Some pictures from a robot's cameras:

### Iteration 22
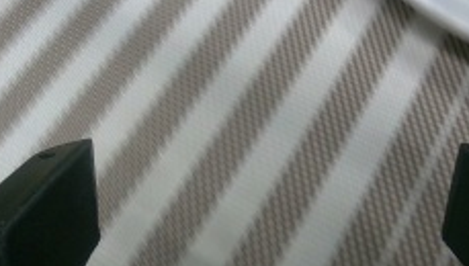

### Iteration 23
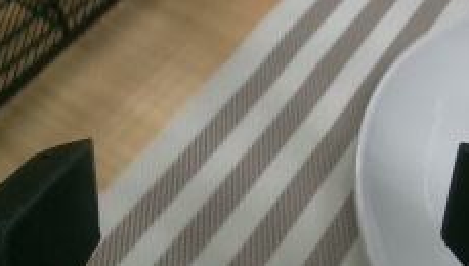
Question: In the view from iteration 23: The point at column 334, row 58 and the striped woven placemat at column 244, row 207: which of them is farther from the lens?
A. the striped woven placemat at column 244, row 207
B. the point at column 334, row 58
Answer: B


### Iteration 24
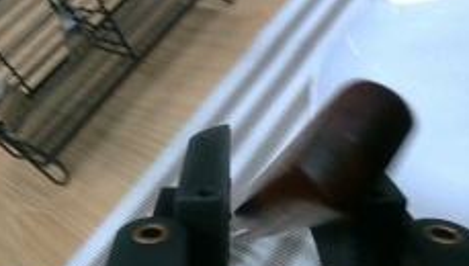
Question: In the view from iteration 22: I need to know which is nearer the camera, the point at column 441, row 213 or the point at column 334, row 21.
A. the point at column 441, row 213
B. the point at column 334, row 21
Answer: A

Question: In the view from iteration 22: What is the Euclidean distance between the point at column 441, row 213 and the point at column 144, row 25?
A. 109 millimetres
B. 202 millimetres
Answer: A

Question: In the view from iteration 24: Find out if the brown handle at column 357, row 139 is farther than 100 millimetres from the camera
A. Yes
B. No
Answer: B

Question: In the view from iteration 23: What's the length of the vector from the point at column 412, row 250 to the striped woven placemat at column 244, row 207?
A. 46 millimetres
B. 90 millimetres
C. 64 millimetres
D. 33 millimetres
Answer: C

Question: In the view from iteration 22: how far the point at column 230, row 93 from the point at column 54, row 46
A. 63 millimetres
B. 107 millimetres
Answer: A

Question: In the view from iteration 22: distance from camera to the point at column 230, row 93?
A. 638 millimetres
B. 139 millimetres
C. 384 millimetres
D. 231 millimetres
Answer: B

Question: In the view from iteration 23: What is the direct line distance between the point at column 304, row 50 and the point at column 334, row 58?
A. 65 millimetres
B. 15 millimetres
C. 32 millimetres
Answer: B

